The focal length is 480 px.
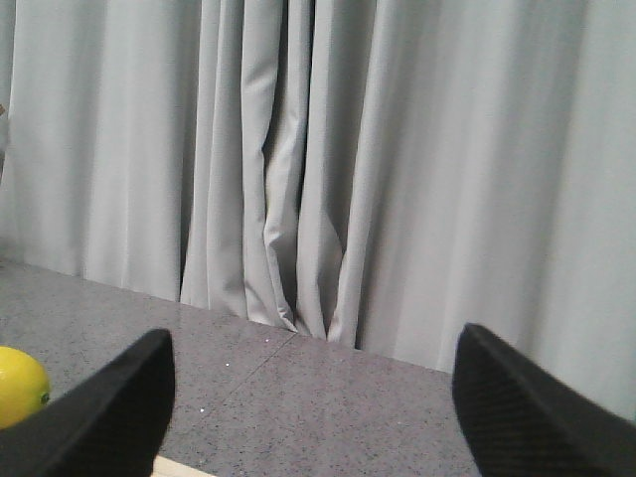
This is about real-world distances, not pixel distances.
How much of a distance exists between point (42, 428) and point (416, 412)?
1.673 ft

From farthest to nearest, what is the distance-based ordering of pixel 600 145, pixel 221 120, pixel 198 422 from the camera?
pixel 221 120, pixel 600 145, pixel 198 422

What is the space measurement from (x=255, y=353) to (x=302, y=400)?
0.390 feet

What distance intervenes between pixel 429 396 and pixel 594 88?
40.2 cm

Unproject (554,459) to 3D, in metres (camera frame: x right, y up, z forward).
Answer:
(0.035, -0.035, 0.075)

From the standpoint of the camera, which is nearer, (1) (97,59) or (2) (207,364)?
(2) (207,364)

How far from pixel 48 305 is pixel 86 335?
4.75 inches

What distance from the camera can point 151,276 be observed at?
2.542 ft

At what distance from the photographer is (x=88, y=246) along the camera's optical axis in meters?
0.83

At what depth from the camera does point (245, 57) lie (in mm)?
653

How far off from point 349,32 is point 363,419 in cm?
46.6

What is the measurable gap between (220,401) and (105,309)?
288mm

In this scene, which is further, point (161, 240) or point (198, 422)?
point (161, 240)

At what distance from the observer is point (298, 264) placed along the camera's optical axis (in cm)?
67.6

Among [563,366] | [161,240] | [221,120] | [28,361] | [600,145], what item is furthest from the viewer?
[161,240]

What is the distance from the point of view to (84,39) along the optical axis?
2.548 feet

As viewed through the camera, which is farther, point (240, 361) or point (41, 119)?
point (41, 119)

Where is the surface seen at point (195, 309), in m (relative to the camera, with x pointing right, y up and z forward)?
(-0.192, -0.124, 0.742)

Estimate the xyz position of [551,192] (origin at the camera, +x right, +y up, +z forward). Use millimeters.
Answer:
(276, 43, 590)

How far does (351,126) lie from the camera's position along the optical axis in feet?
2.13

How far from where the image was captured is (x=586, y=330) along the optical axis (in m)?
0.58

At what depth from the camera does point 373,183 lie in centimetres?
63.2

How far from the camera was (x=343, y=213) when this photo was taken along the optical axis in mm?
667
